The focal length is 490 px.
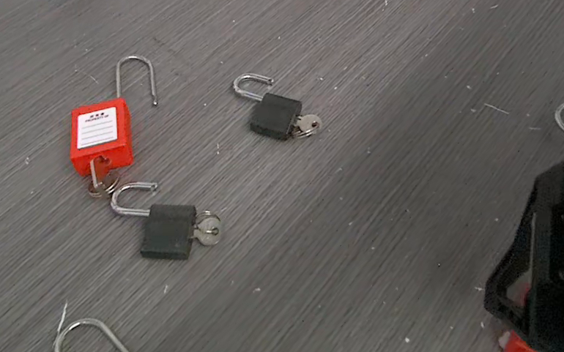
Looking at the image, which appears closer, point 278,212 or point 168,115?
point 278,212

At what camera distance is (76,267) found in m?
0.304

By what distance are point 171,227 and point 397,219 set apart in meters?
0.139

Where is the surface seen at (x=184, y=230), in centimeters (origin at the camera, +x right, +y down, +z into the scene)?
(-6.0, 2.9, 30.1)

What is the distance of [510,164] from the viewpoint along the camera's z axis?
33.2 centimetres

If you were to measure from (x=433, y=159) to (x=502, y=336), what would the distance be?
10.8cm

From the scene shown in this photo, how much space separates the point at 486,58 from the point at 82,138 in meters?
0.307

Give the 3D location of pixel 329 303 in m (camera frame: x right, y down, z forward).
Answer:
(0.026, 0.065, 0.287)

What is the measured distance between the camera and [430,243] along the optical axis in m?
0.305

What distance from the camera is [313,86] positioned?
14.87 inches

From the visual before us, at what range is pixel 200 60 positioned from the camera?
0.399 m

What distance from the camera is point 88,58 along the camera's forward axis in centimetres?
40.8

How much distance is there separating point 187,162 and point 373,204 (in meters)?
0.128

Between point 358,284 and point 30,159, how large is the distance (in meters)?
0.245

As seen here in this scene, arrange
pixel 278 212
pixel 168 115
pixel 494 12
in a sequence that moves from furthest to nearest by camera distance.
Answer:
pixel 494 12 → pixel 168 115 → pixel 278 212

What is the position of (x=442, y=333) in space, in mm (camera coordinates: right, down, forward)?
(83, 75, 276)

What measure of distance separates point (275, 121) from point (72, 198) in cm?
14.9

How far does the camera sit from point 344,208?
0.319 metres

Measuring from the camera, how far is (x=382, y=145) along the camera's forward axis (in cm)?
34.4

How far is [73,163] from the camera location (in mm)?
326

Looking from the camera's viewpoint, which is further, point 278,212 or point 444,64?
point 444,64

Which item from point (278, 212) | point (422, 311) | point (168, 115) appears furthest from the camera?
point (168, 115)

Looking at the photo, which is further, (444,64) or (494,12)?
(494,12)
